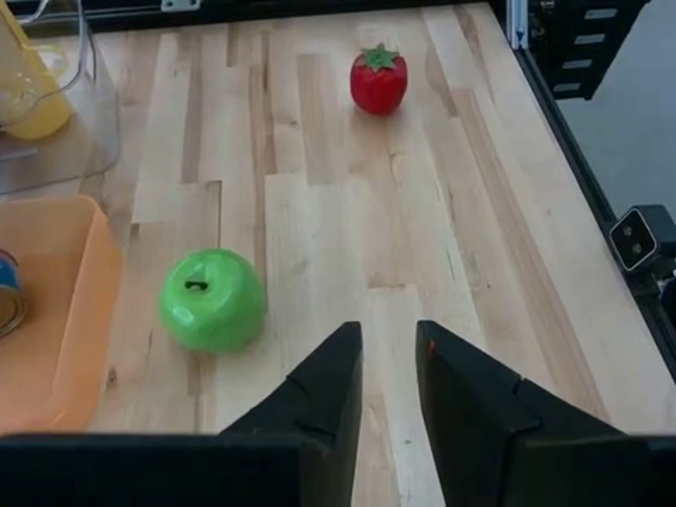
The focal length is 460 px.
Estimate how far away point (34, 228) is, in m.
0.400
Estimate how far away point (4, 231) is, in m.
0.396
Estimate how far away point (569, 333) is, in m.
0.380
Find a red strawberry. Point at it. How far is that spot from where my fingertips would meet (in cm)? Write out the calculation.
Where the fingertips would meet: pixel (391, 337), depth ≈ 11.0 cm
Red strawberry: pixel (378, 68), depth ≈ 47.2 cm
Ahead = object depth - fingertip depth = 47.2 - 11.0 = 36.2 cm
Right of the fingertips ≈ 2.0 cm
Down from the fingertips ≈ -21.5 cm
Straight-line distance = sqrt(ahead^2 + right^2 + down^2) = sqrt(36.2^2 + 2.0^2 + (-21.5)^2) = 42.2 cm
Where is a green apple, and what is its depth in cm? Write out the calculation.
Position in the image: (211, 293)
Edges: (159, 300), (265, 300)
Apparent size = 265 - 159 = 106 px
Actual size ≈ 7.6 cm
Depth = focal length * actual size / apparent size = 460 * 7.6 / 106 = 33.0 cm
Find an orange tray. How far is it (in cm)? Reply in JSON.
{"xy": [11, 386], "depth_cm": 36.2}
